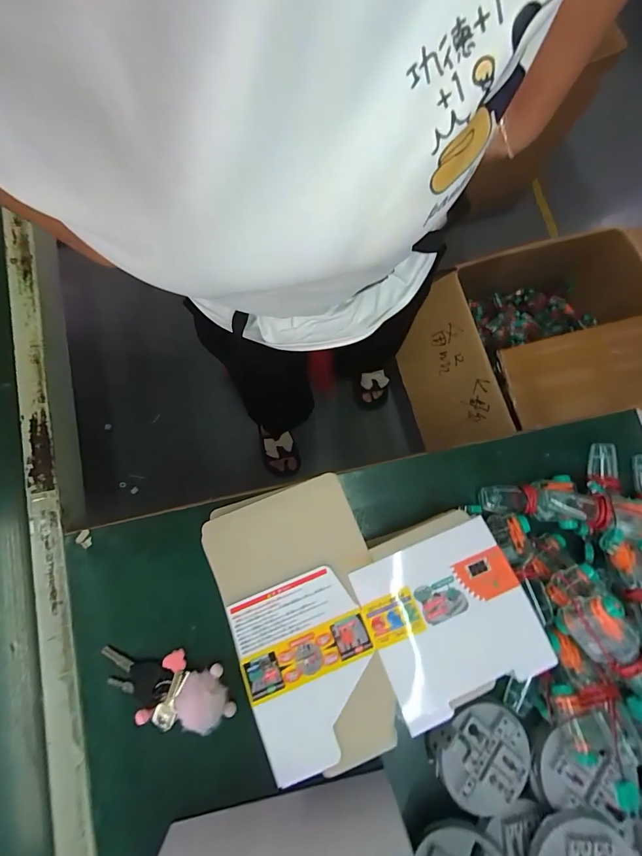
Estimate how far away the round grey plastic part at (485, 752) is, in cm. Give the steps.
Edges: (455, 716), (515, 802)
Actual size ~ 11.6 cm
Size in the image = sqrt((515 - 455)**2 + (802 - 716)**2) = 105 px
Focal length ~ 390 px
Distance from the camera = focal length * actual size / size in the image = 390 * 11.6 / 105 = 43.1 cm
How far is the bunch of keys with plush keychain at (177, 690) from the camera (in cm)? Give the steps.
Edges: (108, 683), (227, 687)
Actual size ~ 13.6 cm
Size in the image = sqrt((227 - 108)**2 + (687 - 683)**2) = 119 px
Distance from the camera = focal length * actual size / size in the image = 390 * 13.6 / 119 = 44.6 cm
